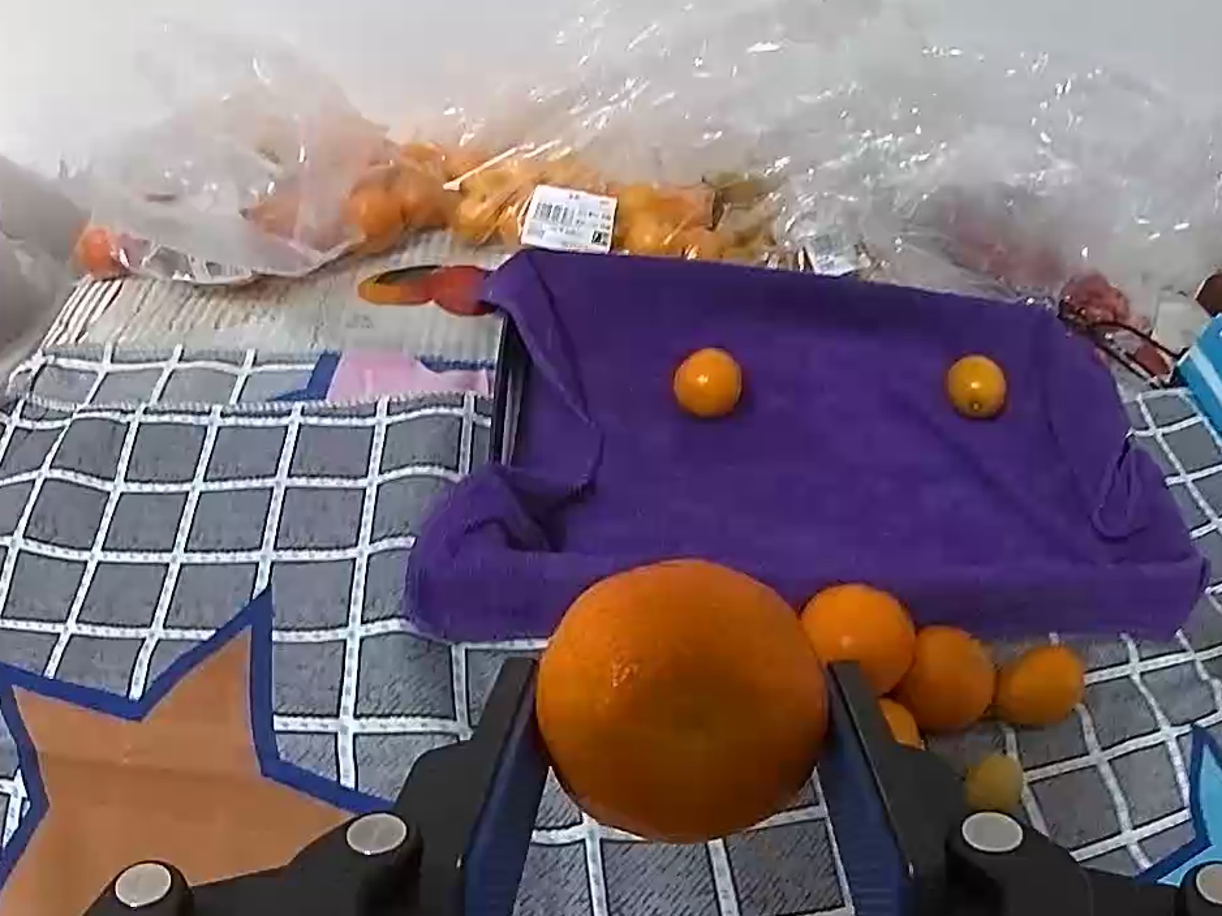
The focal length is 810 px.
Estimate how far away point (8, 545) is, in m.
0.259
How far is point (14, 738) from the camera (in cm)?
20.6
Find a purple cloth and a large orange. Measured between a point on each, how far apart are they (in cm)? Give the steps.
Purple cloth: pixel (1031, 521), depth ≈ 37.5 cm
Large orange: pixel (676, 680), depth ≈ 9.5 cm
Difference in the image plane ≈ 17.5 cm
Depth difference = 37.5 - 9.5 = 28.0 cm
Total distance = √(difference in the image plane² + depth difference²) = √(17.5² + 28.0²) = 33.0 cm
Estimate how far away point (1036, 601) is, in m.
0.314
